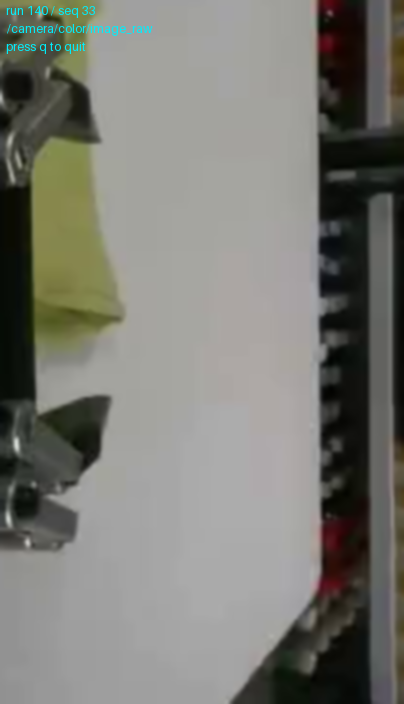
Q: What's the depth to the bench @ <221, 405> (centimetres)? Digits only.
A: 47.4
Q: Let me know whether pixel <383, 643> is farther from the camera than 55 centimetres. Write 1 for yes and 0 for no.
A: 1
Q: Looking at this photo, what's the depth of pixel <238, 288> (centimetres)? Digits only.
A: 48.5
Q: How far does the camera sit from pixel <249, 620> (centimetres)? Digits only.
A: 53.8
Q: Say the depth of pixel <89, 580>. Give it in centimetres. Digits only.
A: 36.5
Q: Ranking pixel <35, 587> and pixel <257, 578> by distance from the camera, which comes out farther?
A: pixel <257, 578>
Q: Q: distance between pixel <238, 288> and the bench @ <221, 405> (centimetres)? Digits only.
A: 8.9
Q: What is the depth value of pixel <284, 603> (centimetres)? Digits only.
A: 59.7
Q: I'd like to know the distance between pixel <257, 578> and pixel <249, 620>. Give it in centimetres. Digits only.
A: 3.1
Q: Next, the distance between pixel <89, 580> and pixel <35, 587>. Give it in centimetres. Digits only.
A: 4.0
